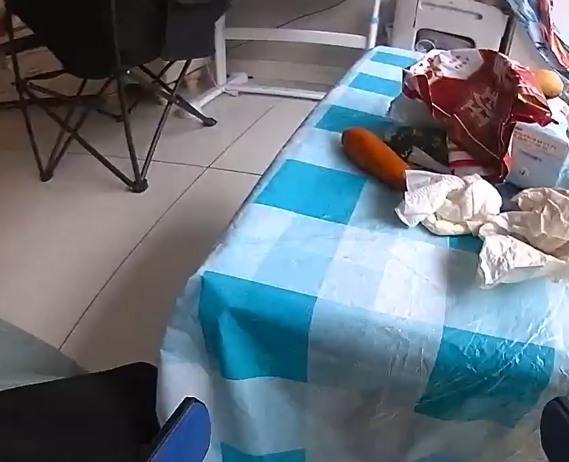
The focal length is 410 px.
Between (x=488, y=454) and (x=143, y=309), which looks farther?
(x=143, y=309)

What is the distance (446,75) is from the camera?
0.266m

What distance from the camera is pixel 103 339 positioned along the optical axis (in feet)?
2.279

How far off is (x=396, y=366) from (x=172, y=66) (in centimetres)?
148.5

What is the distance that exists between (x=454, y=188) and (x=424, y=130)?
0.074 metres

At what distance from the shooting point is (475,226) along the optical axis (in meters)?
0.213

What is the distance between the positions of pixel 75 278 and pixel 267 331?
78.3cm

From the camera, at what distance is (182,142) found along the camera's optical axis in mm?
1274

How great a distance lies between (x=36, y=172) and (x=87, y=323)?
77.1 centimetres

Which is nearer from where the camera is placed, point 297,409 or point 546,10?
point 297,409

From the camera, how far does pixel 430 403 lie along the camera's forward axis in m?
0.177

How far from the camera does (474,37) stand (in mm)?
1116

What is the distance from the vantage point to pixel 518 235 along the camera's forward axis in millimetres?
190

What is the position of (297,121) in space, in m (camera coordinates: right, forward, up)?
(0.035, 1.373, 0.372)

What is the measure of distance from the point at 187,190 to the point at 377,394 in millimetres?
936

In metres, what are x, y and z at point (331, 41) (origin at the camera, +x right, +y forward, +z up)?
(0.138, 1.362, 0.681)

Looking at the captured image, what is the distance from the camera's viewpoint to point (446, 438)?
195mm

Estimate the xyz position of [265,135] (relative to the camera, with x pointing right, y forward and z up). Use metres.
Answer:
(-0.068, 1.289, 0.302)

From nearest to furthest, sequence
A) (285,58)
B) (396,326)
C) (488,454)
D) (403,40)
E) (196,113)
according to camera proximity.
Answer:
(396,326)
(488,454)
(403,40)
(196,113)
(285,58)

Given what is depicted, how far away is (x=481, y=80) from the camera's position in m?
0.255

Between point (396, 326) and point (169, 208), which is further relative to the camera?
point (169, 208)

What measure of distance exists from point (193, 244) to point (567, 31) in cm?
125.1

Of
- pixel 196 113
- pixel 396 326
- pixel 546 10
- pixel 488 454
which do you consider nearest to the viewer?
pixel 396 326
